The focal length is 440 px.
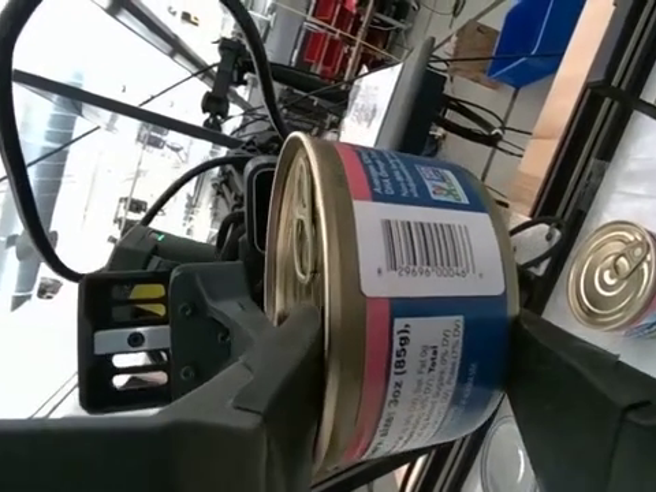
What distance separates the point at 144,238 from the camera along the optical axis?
0.271 meters

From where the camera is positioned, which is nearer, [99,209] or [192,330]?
[192,330]

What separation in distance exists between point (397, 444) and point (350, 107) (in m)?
1.089

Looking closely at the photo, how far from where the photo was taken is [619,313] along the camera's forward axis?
0.954ft

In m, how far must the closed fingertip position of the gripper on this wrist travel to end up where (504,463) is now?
0.350

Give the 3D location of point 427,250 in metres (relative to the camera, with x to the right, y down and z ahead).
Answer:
(0.021, 0.001, 0.090)

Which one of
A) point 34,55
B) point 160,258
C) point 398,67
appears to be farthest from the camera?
point 34,55

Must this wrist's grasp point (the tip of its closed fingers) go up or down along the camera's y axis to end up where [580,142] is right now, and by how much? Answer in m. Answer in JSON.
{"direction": "up", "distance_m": 0.126}

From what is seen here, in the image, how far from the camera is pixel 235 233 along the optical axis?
0.288 meters

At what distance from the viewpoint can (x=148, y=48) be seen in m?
3.662

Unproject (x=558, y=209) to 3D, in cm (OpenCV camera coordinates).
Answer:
(24.1, -3.8, 44.0)

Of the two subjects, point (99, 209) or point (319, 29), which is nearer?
point (99, 209)

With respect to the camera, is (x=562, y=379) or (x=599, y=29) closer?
(x=562, y=379)

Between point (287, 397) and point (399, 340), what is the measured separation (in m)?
0.025

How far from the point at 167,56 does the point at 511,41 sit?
283.1 cm

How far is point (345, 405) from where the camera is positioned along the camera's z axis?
0.284 ft

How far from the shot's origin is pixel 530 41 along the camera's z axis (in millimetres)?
2144

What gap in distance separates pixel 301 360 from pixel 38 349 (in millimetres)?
4211

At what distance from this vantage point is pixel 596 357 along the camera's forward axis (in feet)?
0.234

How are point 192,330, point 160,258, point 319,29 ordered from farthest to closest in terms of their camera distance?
point 319,29 > point 160,258 > point 192,330

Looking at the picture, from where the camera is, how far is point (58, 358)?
371.1 centimetres

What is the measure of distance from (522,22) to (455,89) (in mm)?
1005

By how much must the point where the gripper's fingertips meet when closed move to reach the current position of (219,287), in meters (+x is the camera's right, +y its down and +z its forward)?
(-0.063, -0.002, 0.071)

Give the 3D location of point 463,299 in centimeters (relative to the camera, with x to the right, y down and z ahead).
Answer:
(2.8, 1.1, 8.9)

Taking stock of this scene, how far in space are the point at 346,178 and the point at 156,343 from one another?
12.9 centimetres

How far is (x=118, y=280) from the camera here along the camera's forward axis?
18.9cm

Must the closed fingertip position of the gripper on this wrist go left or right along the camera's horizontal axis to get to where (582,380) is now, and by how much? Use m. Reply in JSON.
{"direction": "right", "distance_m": 0.019}
